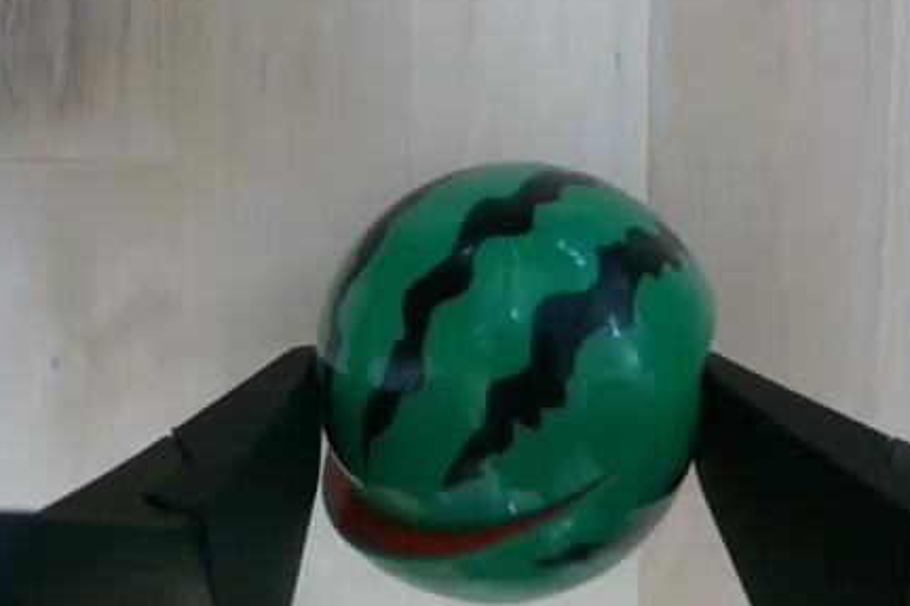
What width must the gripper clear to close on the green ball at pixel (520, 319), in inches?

2 in

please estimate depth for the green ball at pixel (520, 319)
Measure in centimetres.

9 cm

